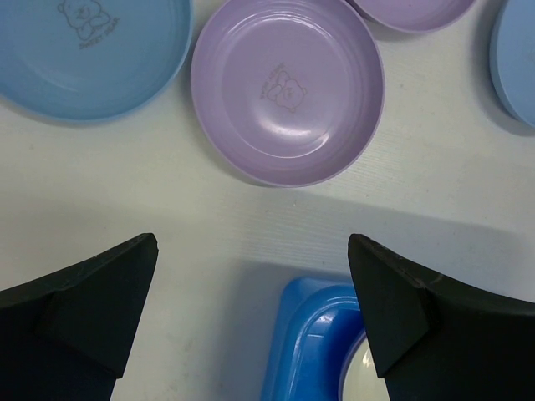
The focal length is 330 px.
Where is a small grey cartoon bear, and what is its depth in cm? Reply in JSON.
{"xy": [287, 92], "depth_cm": 34.3}
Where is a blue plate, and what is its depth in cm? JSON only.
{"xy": [82, 60], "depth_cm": 29.8}
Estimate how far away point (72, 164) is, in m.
0.310
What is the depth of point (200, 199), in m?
0.340
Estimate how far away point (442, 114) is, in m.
0.390
